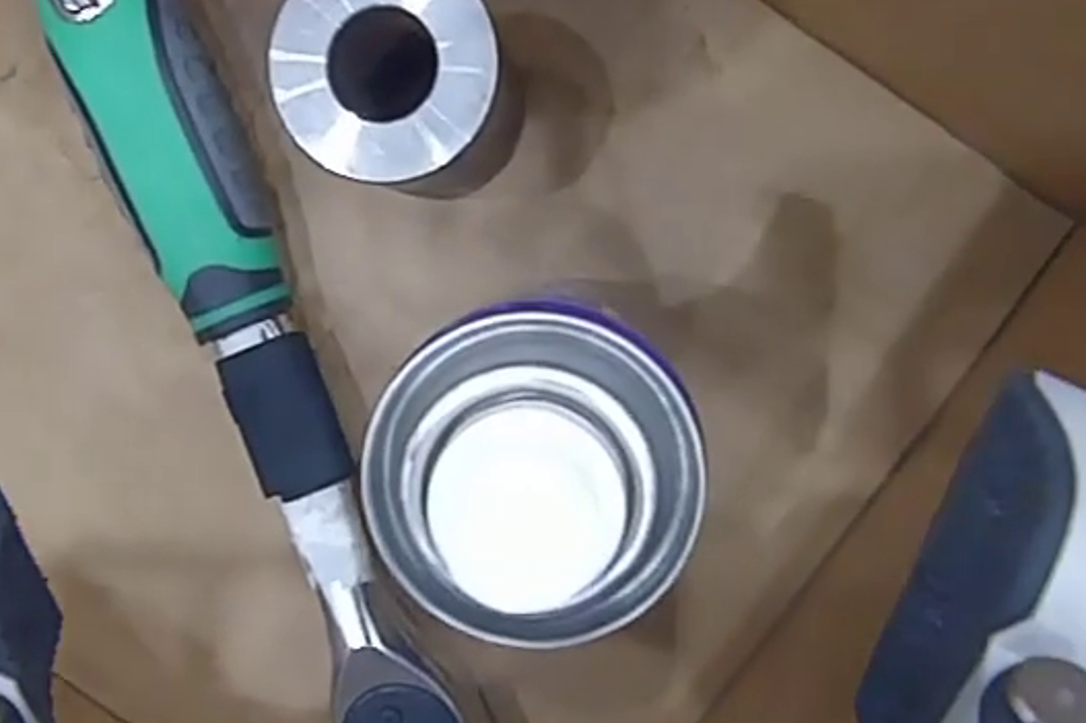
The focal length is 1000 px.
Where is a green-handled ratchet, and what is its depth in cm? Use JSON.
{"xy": [176, 132], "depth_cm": 19.5}
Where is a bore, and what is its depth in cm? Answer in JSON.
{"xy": [382, 75], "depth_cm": 17.1}
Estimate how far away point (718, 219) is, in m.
0.21
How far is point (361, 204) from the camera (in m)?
0.21
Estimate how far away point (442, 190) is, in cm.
19.5
